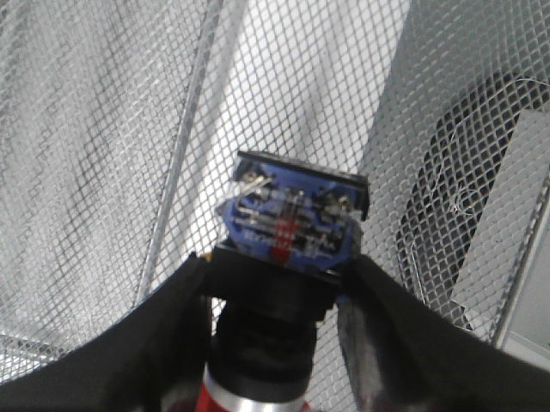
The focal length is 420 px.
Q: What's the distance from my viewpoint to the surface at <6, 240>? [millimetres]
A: It's 255 millimetres away.
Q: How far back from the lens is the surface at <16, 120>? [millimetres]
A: Approximately 239 millimetres.
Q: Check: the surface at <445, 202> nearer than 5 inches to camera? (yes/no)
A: No
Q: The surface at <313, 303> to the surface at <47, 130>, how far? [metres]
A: About 0.203 metres, straight-line.
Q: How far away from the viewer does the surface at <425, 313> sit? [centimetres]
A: 8.3 centimetres from the camera.
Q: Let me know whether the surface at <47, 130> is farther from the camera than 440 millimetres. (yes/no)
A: No
